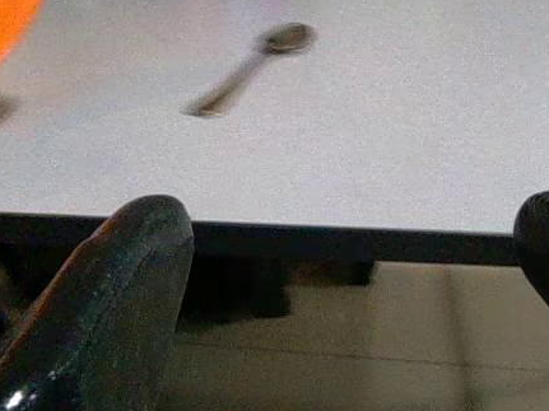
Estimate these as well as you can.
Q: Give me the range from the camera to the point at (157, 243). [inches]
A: The depth is 3.4 in.
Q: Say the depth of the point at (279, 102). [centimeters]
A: It's 35.4 cm away.
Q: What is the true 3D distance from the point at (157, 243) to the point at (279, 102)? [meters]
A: My estimate is 0.280 m.
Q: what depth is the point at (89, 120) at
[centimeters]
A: Depth: 34.9 cm.
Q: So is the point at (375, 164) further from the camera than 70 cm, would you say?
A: no
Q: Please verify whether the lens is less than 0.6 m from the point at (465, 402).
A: no
